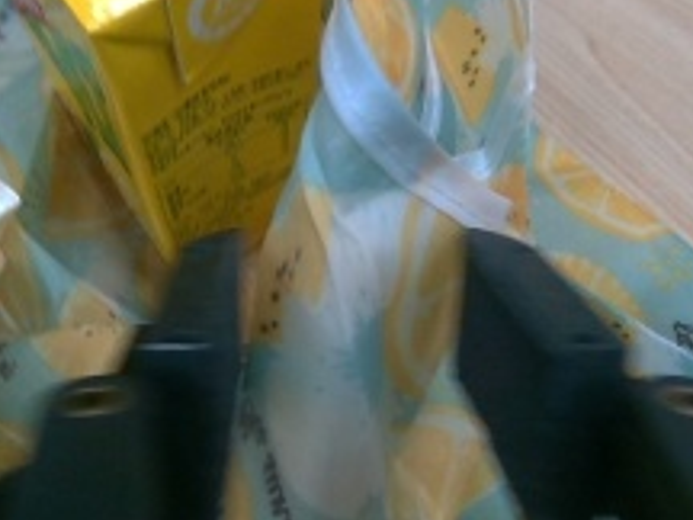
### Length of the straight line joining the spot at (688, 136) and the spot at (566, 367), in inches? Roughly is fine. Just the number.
7

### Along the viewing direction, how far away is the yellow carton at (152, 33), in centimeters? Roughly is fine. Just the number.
10

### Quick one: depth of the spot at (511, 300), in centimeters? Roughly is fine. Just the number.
8

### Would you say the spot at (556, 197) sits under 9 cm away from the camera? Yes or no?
No.

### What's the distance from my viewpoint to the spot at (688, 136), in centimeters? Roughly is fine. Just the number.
22

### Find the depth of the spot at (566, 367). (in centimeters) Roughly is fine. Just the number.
7

